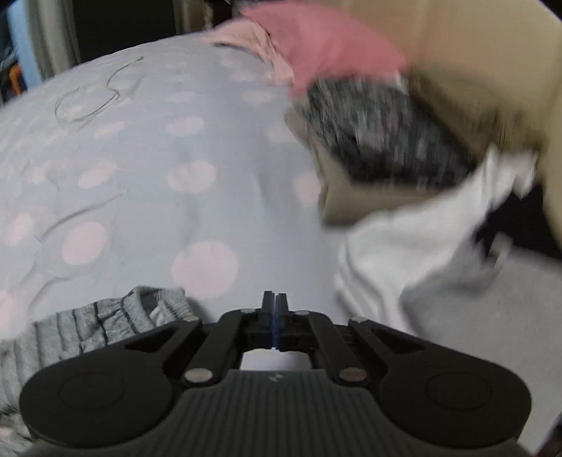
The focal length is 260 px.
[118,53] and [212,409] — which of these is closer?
[212,409]

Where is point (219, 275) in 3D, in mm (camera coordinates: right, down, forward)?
(-62, 39, 269)

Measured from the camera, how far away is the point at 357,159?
0.292 meters

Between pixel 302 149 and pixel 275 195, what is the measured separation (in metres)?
0.116

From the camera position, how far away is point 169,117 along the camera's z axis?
0.452 meters

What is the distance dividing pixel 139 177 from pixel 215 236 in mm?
170

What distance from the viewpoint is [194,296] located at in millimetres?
253

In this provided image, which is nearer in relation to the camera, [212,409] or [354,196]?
[212,409]

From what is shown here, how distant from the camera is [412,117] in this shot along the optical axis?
341mm

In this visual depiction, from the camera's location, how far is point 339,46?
0.473 metres

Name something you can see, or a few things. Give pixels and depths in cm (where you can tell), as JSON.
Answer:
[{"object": "grey striped elastic waistband", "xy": [105, 323]}, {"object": "dark grey garment", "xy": [379, 134], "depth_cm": 31.0}]

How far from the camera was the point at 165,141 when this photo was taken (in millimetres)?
402

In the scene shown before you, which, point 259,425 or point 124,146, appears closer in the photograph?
point 259,425

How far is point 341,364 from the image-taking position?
0.203 feet

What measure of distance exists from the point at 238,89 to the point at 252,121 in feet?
0.519

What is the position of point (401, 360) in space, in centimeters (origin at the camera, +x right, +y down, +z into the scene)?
(3.3, 3.3, 6.0)

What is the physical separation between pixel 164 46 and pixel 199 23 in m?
1.246

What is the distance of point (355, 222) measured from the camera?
1.014 feet
